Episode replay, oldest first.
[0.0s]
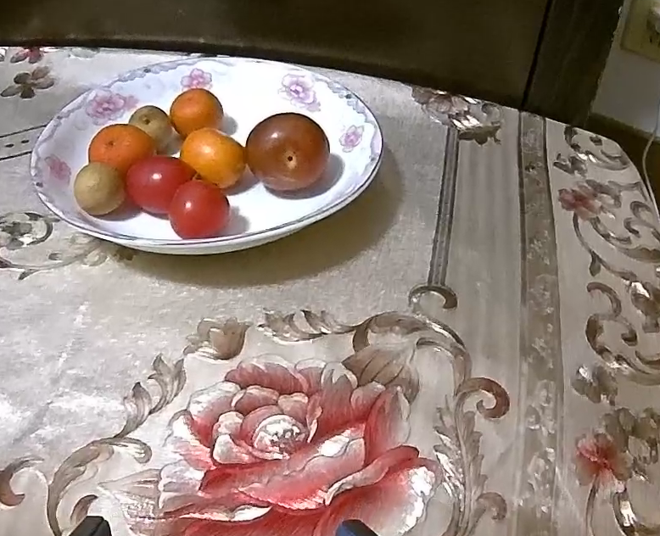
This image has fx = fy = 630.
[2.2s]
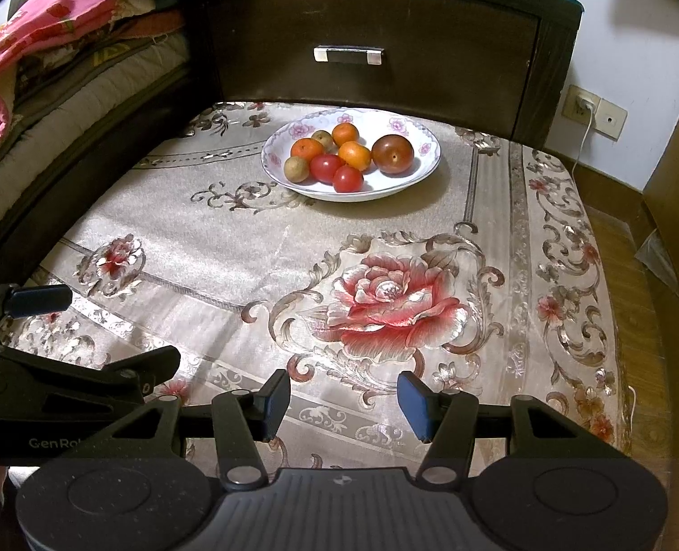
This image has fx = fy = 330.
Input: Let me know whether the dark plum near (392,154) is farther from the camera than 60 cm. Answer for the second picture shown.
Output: No.
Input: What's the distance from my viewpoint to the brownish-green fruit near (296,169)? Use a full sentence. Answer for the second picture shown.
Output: The brownish-green fruit near (296,169) appears at a camera distance of 29.9 cm.
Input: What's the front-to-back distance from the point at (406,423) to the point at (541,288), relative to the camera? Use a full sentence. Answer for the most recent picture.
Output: The depth gap between the point at (406,423) and the farther point at (541,288) is 5.3 cm.
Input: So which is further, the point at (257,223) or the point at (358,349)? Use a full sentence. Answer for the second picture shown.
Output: Ranking the point at (257,223) and the point at (358,349) by depth, the farther comes out as the point at (257,223).
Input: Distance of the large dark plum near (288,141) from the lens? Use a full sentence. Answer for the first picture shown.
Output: The z-distance from the camera to the large dark plum near (288,141) is 29.8 cm.
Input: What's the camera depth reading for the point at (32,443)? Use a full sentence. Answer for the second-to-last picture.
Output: Along the camera's viewing axis, the point at (32,443) is 21.2 cm out.
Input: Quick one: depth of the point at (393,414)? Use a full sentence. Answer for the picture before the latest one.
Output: Looking through the camera, the point at (393,414) is about 23.7 cm away.
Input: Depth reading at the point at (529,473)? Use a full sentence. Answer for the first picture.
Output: The estimated depth of the point at (529,473) from the camera is 22.1 cm.
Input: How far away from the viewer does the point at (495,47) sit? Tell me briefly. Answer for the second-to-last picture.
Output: The depth of the point at (495,47) is 39.5 cm.
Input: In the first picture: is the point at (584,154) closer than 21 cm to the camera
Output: No.
